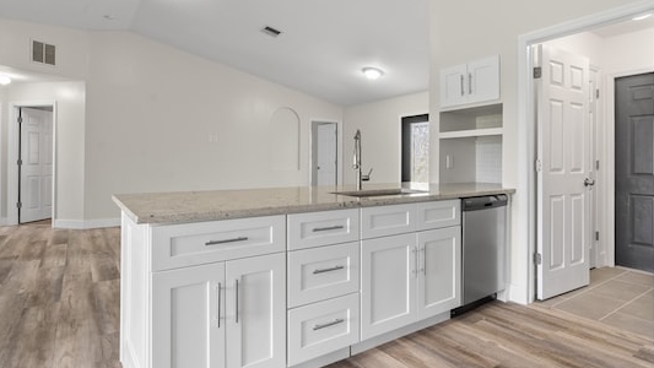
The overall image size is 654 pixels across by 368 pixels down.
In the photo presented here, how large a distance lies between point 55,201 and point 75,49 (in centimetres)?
234

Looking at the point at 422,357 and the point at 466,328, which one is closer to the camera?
the point at 422,357

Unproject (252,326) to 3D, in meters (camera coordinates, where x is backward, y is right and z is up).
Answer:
(-1.72, -0.32, -0.62)

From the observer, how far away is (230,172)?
23.3ft

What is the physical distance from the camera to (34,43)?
5531mm

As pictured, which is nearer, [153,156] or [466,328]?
[466,328]

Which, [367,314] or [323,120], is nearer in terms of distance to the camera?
[367,314]

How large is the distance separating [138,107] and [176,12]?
1.76 meters

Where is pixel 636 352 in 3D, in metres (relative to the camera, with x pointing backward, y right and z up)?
(-2.22, 1.73, -0.94)

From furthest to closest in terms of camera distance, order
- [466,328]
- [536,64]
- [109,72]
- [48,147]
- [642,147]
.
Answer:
[48,147] → [109,72] → [642,147] → [536,64] → [466,328]

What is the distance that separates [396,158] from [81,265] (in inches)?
193

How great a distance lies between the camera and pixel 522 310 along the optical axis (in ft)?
9.32

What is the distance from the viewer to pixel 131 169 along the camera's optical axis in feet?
20.6

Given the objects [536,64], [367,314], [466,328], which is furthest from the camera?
[536,64]

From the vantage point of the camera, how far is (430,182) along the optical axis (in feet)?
11.8

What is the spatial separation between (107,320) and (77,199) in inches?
170

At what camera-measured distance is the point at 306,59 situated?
607 centimetres

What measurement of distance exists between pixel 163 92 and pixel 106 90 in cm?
82

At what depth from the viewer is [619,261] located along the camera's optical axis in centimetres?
408

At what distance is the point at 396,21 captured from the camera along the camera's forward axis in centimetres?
444

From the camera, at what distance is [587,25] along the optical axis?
8.41ft

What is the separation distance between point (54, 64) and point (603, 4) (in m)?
6.51

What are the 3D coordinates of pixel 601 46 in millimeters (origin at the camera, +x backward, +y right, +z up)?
(-4060, 2793, 1401)
